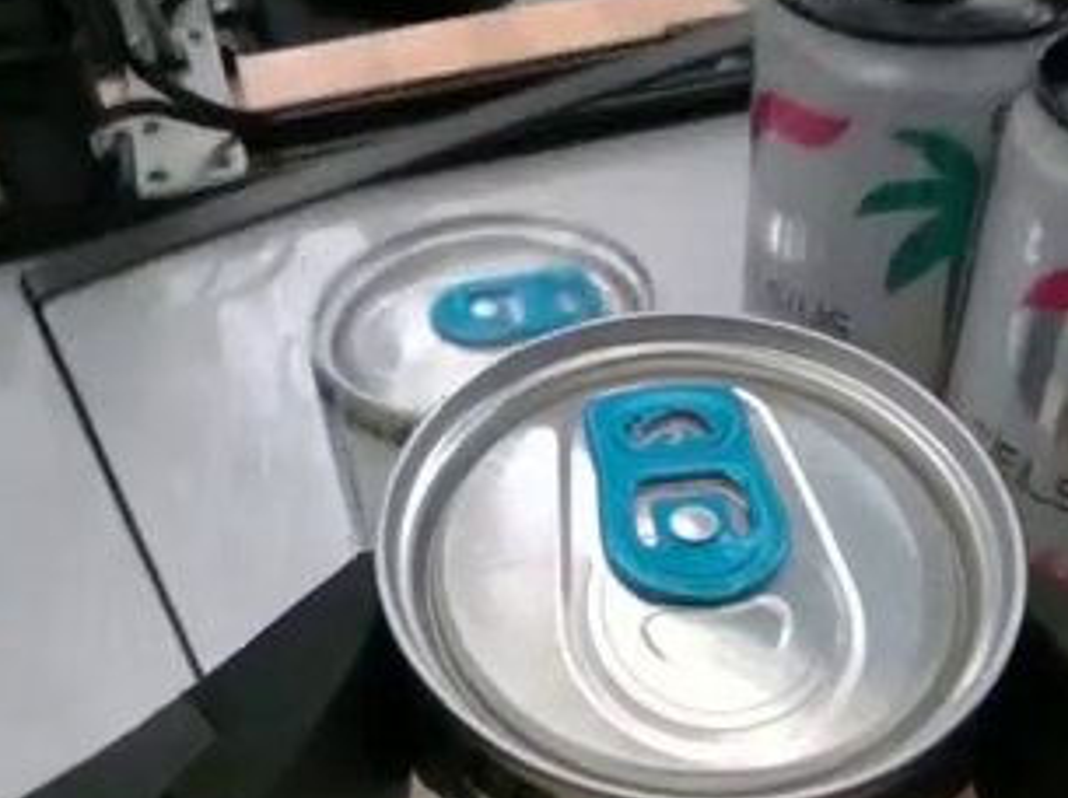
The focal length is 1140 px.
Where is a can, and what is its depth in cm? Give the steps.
Location: (702, 554)
Edge pixels: (425, 691), (985, 691)
Apparent span = 985 - 425 = 560 px
True span ≈ 4.1 cm
Distance = focal length · true span / apparent span = 1140 · 4.1 / 560 = 8.3 cm
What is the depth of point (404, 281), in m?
0.175
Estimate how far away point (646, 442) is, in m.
0.099
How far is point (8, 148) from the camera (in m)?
0.496
